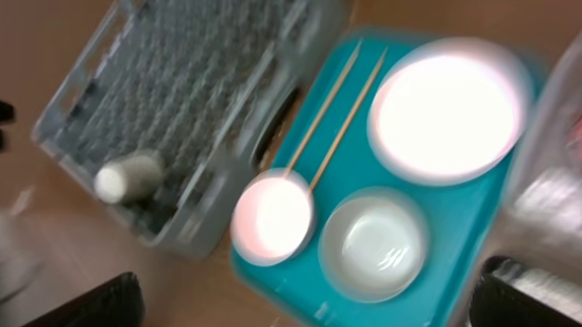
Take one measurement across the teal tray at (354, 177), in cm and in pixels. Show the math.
Real span ≈ 30.9 cm
Edge pixels: (281, 145), (485, 236)
Apparent span = √((485 - 281)² + (236 - 145)²) = 223 px
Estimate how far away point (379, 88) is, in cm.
51.9
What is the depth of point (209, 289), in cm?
52.8
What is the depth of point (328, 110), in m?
0.544
